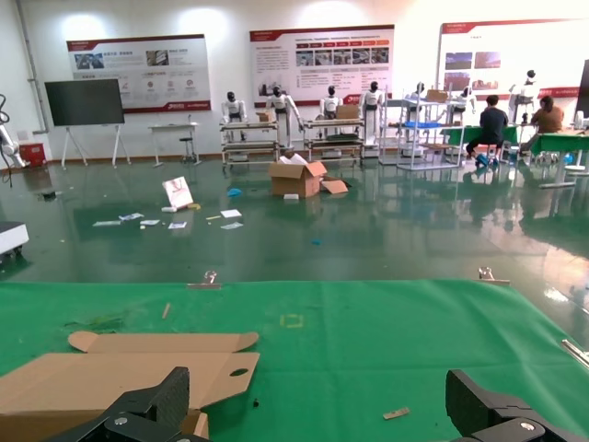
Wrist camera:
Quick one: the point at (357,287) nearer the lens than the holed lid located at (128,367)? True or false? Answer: false
